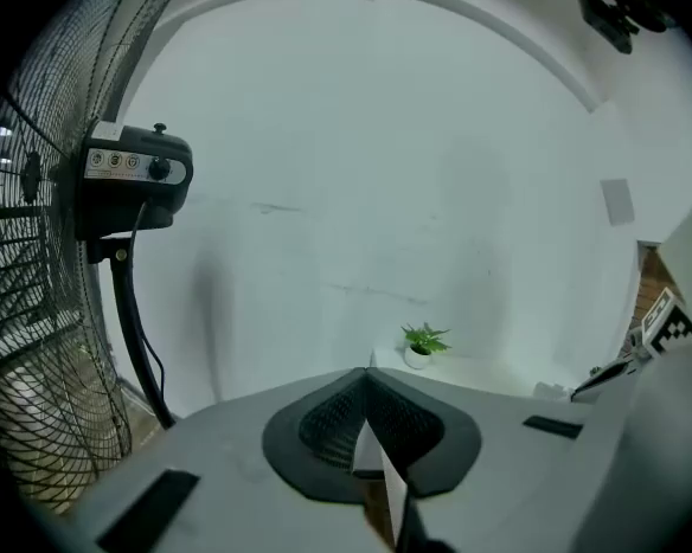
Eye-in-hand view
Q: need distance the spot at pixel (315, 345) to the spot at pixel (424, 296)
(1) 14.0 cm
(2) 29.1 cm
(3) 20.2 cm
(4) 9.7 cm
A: 2
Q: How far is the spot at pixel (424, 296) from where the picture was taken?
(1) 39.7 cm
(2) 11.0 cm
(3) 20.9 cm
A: 1
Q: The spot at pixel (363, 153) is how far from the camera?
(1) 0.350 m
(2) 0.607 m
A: 1
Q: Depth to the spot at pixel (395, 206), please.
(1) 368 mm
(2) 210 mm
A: 1
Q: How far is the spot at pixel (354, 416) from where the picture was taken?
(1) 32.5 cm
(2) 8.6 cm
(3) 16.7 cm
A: 2
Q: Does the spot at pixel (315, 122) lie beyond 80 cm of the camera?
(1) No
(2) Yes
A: 1
